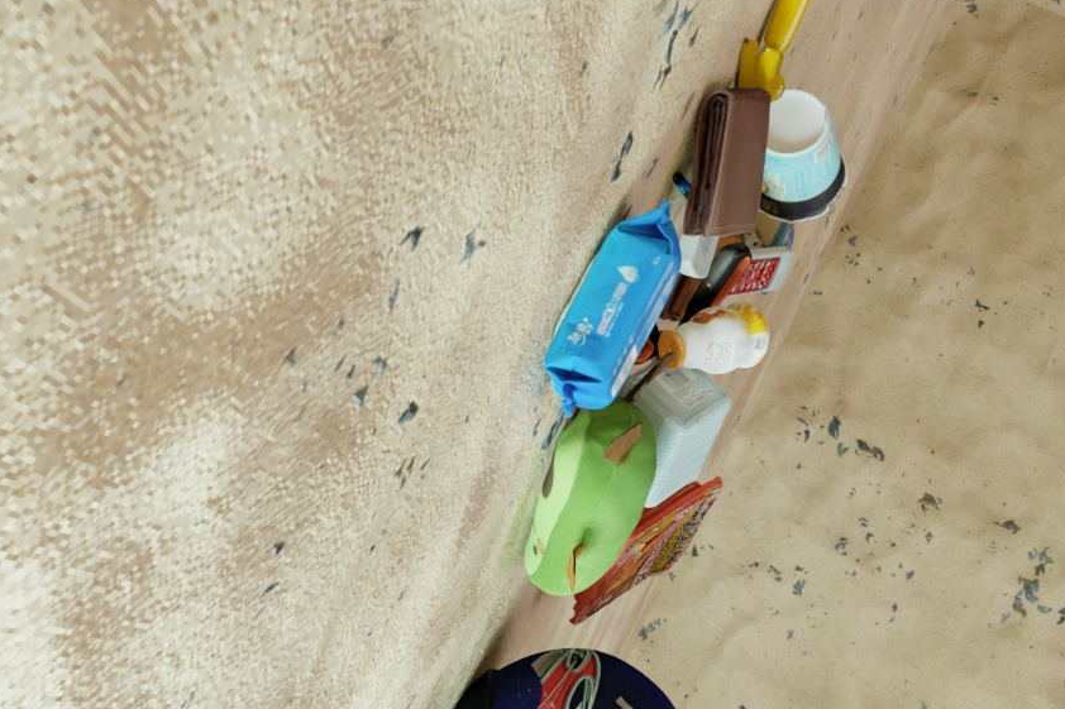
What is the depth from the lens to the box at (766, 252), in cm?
144.7
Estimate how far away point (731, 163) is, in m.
0.94
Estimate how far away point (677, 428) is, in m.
1.05
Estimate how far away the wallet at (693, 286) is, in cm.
117.9
